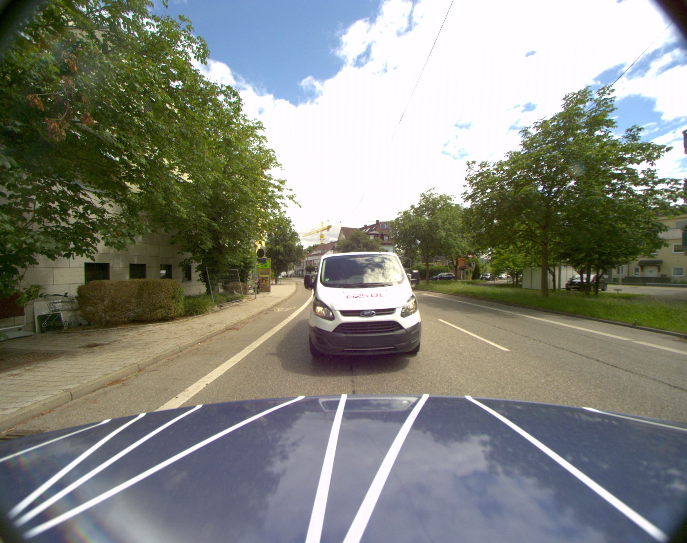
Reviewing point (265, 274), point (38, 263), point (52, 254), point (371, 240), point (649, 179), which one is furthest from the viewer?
point (371, 240)

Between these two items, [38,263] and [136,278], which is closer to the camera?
[38,263]

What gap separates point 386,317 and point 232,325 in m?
6.50

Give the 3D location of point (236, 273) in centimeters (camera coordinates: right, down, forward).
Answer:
(-748, -4, 1668)

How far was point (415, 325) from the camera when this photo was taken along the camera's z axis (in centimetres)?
373

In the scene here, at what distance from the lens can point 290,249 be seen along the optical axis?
113 feet

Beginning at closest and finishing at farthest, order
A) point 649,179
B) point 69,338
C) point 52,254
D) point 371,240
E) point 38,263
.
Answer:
point 52,254 < point 38,263 < point 69,338 < point 649,179 < point 371,240

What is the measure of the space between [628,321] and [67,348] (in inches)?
593

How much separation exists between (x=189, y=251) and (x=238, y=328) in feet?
16.2

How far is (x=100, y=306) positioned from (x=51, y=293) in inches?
65.5

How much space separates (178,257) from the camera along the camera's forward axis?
33.1ft

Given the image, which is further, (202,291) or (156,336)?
(202,291)

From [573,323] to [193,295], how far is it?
665 inches

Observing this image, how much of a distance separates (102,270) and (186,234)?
3.01 m

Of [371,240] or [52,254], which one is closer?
[52,254]

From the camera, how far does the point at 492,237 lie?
43.2ft

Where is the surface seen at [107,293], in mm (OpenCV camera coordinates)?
(-7037, 577, 7154)

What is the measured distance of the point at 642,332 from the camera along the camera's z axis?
649 centimetres

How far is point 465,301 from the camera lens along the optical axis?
43.8ft

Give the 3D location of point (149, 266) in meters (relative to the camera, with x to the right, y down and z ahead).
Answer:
(-8.40, -0.32, 10.37)

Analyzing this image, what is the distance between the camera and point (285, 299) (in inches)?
614

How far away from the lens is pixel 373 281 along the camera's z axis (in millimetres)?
5492

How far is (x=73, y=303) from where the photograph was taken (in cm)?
686
